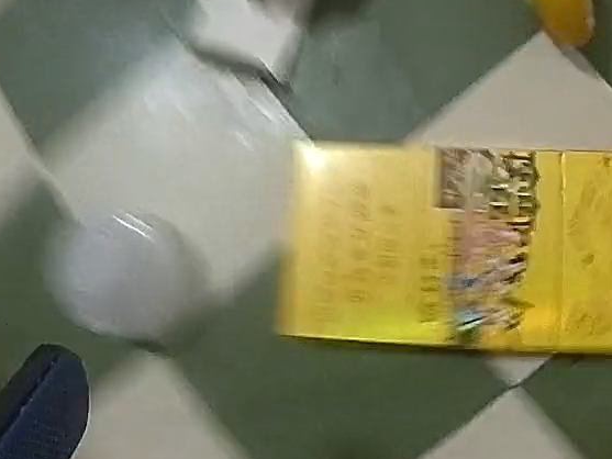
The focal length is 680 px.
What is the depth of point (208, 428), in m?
0.178
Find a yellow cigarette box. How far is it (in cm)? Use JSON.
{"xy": [508, 252], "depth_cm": 16.8}
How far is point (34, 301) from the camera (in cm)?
19.2
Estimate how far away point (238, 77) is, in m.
0.197
